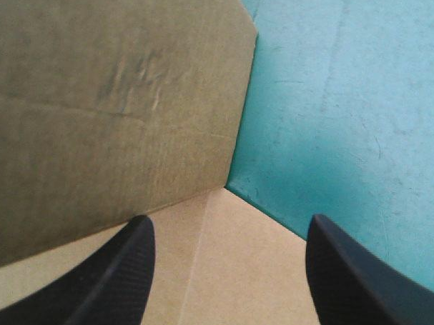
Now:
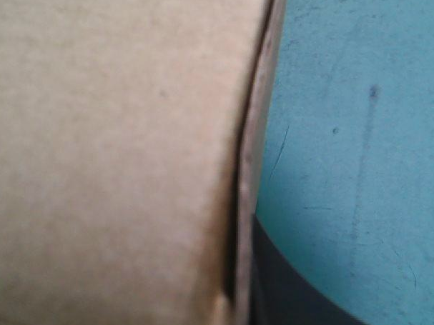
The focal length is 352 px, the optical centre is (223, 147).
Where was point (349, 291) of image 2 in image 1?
[314, 164]
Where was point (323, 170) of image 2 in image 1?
[298, 42]
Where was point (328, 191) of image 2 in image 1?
[302, 65]
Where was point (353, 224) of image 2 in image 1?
[325, 99]
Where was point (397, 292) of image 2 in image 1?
[362, 165]
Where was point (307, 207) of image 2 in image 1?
[278, 83]
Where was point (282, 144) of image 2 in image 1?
[256, 14]
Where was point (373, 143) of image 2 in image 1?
[356, 9]
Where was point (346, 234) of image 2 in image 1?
[316, 110]
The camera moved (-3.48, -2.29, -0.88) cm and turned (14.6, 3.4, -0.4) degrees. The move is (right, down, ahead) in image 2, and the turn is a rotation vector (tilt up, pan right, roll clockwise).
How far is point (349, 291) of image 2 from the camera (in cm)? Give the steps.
Match in image 1: (314, 164)
Lens distortion: small
Corrected for the turn = (314, 164) rotated by (-14.6, -3.4, 0.4) degrees = (295, 257)
Shift in x = 295 - 349 = -54 px
Pixels from centre = 295 - 223 = 72 px
Depth = (focal length * move right - pixels from centre * move ahead) / shift = (352 * (-3.48) - 72 * (-0.88)) / (-54) = (-1224.96 - (-63.36)) / (-54) = -1161.6 / (-54) = 21.5 cm
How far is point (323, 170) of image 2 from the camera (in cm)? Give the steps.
Match in image 1: (298, 42)
Lens distortion: small
Corrected for the turn = (298, 42) rotated by (-14.6, -3.4, 0.4) degrees = (274, 136)
Shift in x = 274 - 323 = -49 px
Pixels from centre = 274 - 223 = 51 px
Depth = (focal length * move right - pixels from centre * move ahead) / shift = (352 * (-3.48) - 51 * (-0.88)) / (-49) = (-1224.96 - (-44.88)) / (-49) = -1180.08 / (-49) = 24.1 cm
